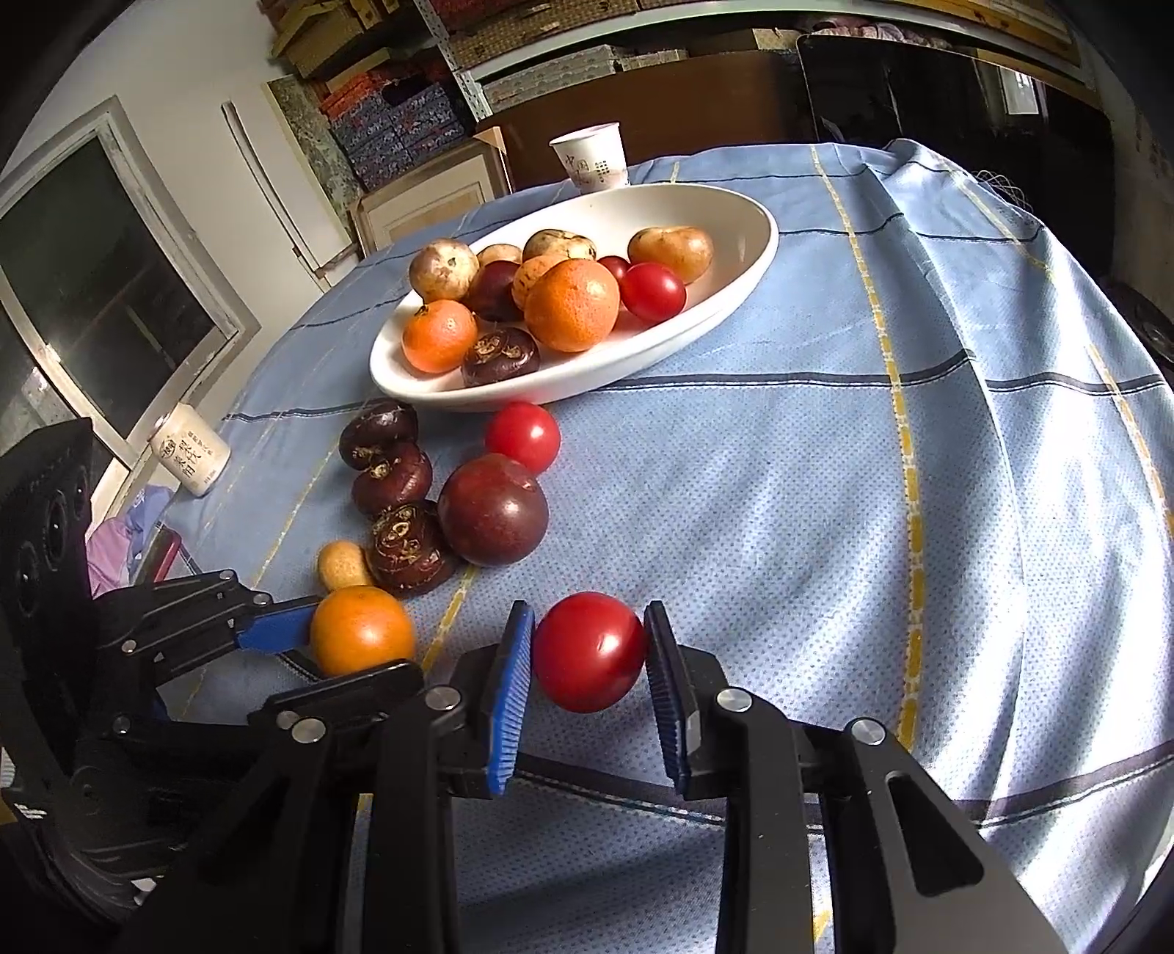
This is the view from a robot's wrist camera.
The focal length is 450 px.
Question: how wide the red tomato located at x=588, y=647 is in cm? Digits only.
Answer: 2.9

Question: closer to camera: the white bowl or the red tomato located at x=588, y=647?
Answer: red tomato

